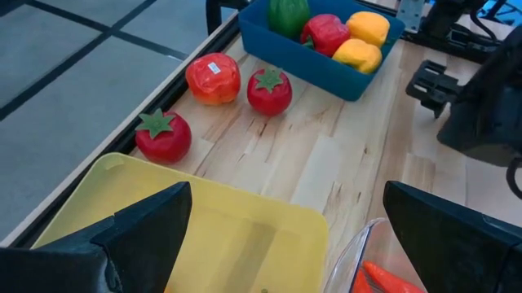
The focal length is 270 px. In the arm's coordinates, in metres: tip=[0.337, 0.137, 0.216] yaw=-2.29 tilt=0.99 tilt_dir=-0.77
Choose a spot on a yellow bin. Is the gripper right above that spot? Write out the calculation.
Yellow bin: at (204, 219)
Going straight down, the gripper lands at: (258, 286)
Offset right in the picture ≈ -0.067 m
Offset up in the picture ≈ 0.072 m
Picture right, in the arm's axes = (cos(yaw), sin(yaw)) = (cos(-2.29), sin(-2.29)) = (-0.659, -0.752)
Picture up, in the arm's axes = (-sin(yaw), cos(yaw)) = (0.752, -0.659)
Move = offset right × picture right + offset up × picture up = -0.067 × (-0.659, -0.752) + 0.072 × (0.752, -0.659) = (0.098, 0.003) m
Target = tip + move = (0.337, 0.137) + (0.098, 0.003) = (0.435, 0.140) m
Length of the move = √(0.098² + 0.003²) = 0.098 m
Lined up (within 0.02 m)? 0.098 ≥ 0.02, so no
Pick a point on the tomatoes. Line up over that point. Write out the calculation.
Tomatoes: at (269, 90)
Going straight down, the gripper lands at: (258, 286)
Offset right in the picture ≈ 0.008 m
Offset up in the picture ≈ 0.232 m
Picture right, in the arm's axes = (cos(yaw), sin(yaw)) = (cos(-2.29), sin(-2.29)) = (-0.659, -0.752)
Picture up, in the arm's axes = (-sin(yaw), cos(yaw)) = (0.752, -0.659)
Move = offset right × picture right + offset up × picture up = 0.008 × (-0.659, -0.752) + 0.232 × (0.752, -0.659) = (0.169, -0.159) m
Target = tip + move = (0.337, 0.137) + (0.169, -0.159) = (0.506, -0.022) m
Length of the move = √(0.169² + (-0.159)²) = 0.232 m
Already lined up (within 0.02 m)? 0.232 ≥ 0.02, so no
